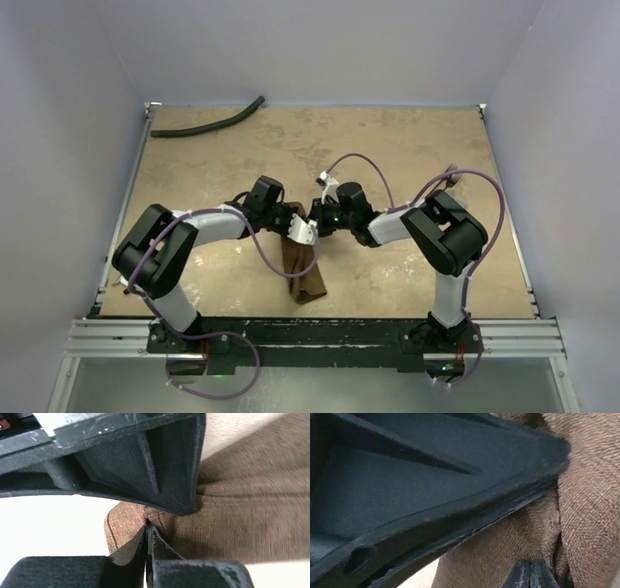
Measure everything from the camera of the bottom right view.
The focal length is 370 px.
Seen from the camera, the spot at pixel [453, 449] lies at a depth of 12.5cm.
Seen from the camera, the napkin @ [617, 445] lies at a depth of 10.8cm.
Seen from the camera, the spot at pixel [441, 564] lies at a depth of 17.5cm.
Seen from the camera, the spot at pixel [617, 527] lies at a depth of 11.2cm.
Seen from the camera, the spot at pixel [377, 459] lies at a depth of 12.1cm.
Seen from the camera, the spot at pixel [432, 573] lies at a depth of 22.6cm.
